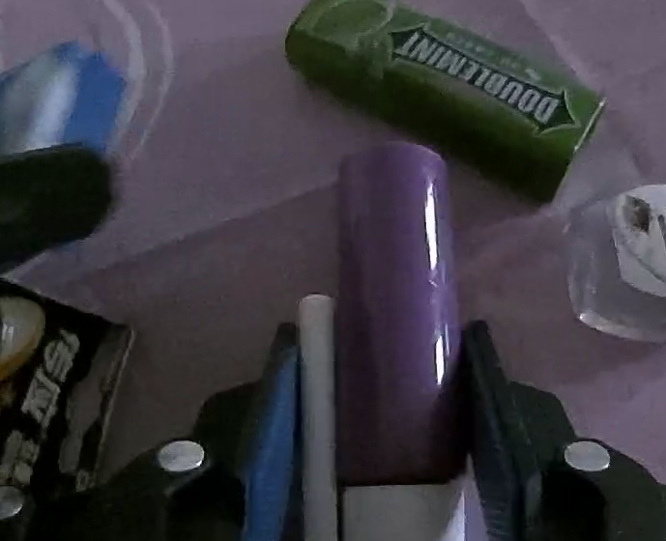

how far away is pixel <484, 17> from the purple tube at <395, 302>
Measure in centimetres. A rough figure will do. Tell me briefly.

11cm or so.

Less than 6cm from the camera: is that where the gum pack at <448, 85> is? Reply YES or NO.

NO

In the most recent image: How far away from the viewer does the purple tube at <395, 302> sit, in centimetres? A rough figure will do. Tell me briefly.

Looks like 11cm.

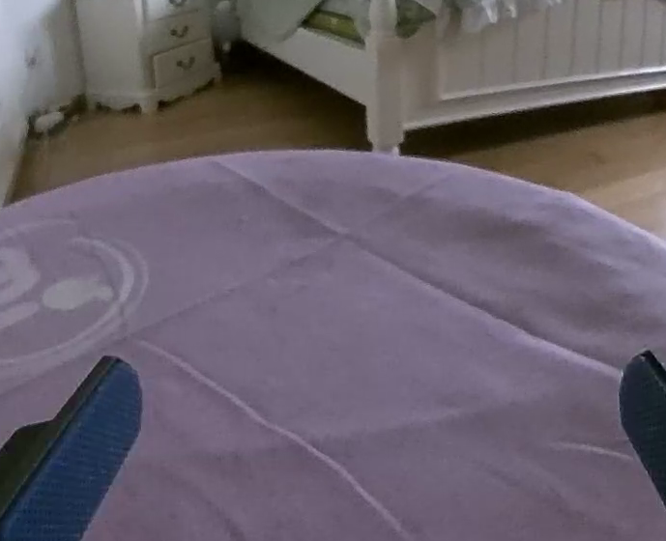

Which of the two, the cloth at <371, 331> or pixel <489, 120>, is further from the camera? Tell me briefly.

Pixel <489, 120> sits farther back.

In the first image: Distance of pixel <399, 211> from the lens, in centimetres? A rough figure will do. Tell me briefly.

Its depth is about 12cm.

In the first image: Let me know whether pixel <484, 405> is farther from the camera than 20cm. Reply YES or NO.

NO

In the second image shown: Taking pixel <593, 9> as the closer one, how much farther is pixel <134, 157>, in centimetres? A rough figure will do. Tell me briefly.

It's 29cm deeper.

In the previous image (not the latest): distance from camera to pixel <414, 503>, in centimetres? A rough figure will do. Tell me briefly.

Its depth is about 10cm.

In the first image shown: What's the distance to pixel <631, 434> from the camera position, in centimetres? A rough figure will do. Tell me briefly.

Somewhere near 12cm.

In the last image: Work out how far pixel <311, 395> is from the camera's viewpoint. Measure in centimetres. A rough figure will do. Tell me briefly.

It's about 25cm away.

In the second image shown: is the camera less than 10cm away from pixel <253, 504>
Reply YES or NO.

NO

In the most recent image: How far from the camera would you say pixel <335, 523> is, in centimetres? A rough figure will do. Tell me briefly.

That's 20cm.

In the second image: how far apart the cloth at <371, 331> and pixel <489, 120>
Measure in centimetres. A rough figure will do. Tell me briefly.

Around 202cm.

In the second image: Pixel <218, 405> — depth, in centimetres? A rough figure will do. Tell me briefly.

The camera is 25cm from pixel <218, 405>.

